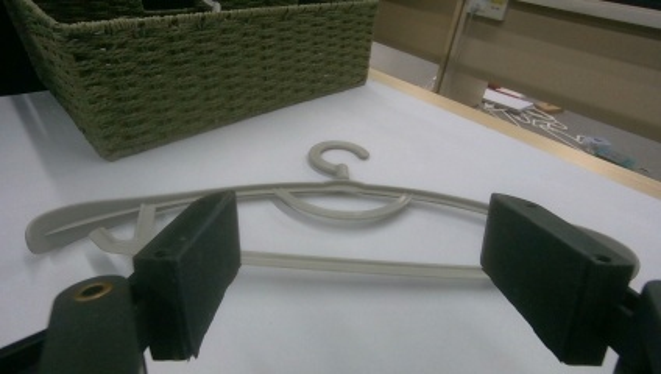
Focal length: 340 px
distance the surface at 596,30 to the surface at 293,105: 43 inches.
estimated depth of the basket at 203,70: 14 inches.
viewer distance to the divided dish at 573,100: Can't see any divided dish.
